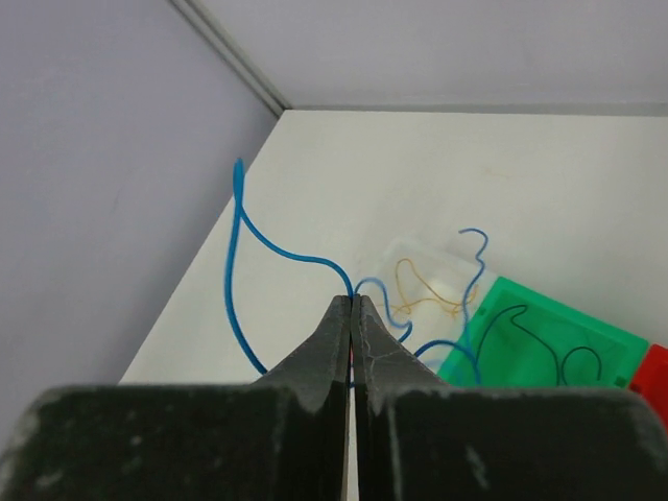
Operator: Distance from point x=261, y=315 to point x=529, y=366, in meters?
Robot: around 0.356 m
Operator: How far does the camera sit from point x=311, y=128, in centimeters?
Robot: around 77.3 cm
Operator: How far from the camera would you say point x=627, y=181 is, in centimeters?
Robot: around 43.4 cm
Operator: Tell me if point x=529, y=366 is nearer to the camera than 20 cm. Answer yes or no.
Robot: no
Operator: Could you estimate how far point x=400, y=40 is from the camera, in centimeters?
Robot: around 57.1 cm
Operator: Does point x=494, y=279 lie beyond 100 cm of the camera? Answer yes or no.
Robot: no
